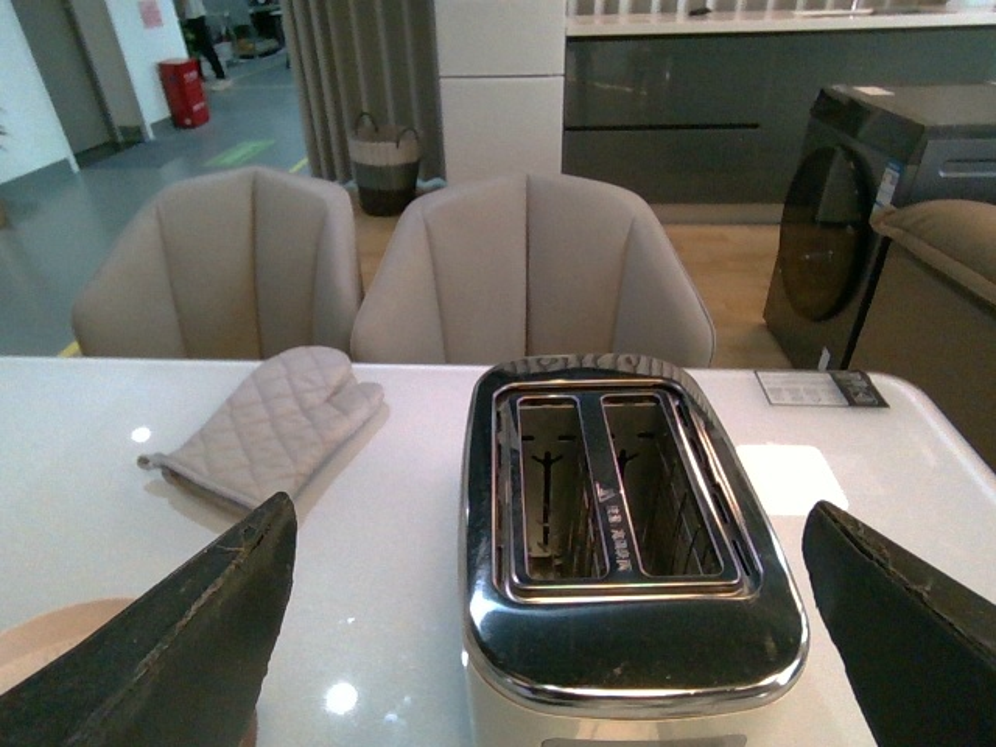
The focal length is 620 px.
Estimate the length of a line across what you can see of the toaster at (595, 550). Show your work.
Real size ≈ 15.3 cm
Endpoints: (459, 550), (782, 550)
Size in pixels = 782 - 459 = 323 px
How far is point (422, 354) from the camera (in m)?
0.893
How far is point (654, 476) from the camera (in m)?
0.423
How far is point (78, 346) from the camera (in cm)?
94.9
